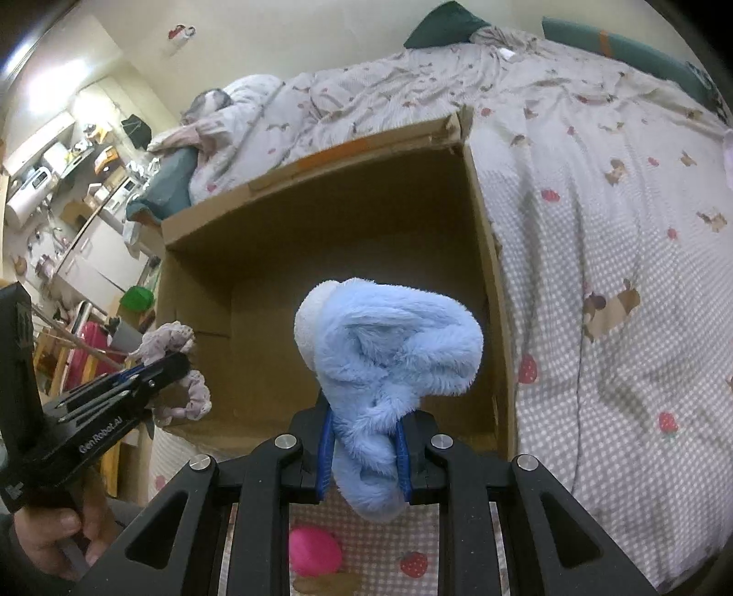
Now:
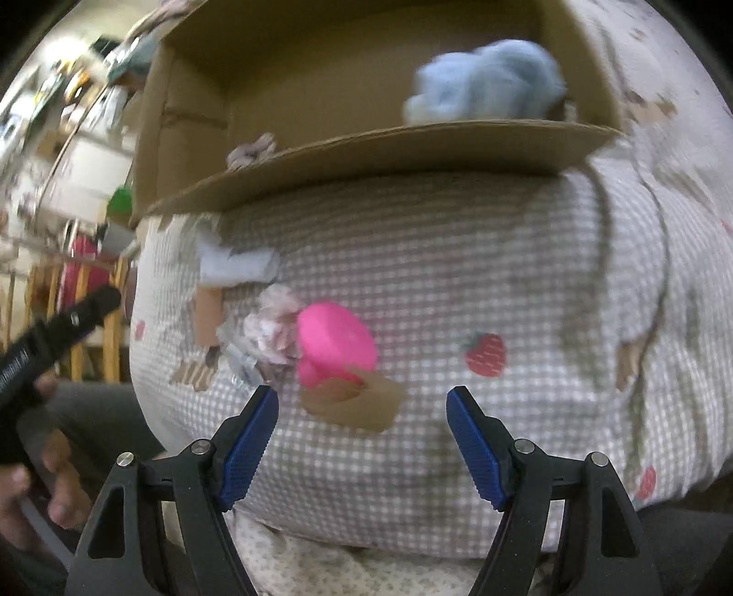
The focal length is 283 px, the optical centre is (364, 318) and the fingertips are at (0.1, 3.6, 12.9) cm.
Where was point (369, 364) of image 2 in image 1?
[335, 566]
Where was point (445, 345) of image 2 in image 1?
[386, 557]
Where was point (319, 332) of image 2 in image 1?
[301, 548]
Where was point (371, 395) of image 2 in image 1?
[335, 588]
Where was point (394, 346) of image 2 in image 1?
[353, 553]
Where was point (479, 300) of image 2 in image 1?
[410, 534]
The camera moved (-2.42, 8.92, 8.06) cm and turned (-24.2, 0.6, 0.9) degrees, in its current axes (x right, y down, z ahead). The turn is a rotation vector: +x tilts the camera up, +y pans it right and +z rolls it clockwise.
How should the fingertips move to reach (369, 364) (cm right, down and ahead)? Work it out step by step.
Match in image 1: (335, 566)
Lens distortion: too large to triangulate
Depth ≈ 13.6 cm
Right of the camera = (x − centre x) × depth ÷ focal length = (369 − 364) × 13.6 ÷ 283 = 0.2 cm
Down from the camera = (y − centre y) × depth ÷ focal length = (364 − 318) × 13.6 ÷ 283 = 2.2 cm
From the fingertips = (right, down, depth) − fingertips = (0.2, 2.2, 13.6) − (0.1, 3.6, 12.9) = (0.1, -1.4, 0.7) cm
Between the fingers? maybe
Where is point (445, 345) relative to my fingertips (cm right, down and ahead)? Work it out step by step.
Match in image 1: (386, 557)
Lens distortion: too large to triangulate
Depth ≈ 14.3 cm
Right of the camera = (x − centre x) × depth ÷ focal length = (445 − 364) × 14.3 ÷ 283 = 4.1 cm
Down from the camera = (y − centre y) × depth ÷ focal length = (345 − 318) × 14.3 ÷ 283 = 1.4 cm
From the fingertips = (right, down, depth) − fingertips = (4.1, 1.4, 14.3) − (0.1, 3.6, 12.9) = (4.0, -2.2, 1.4) cm
Between the fingers? no
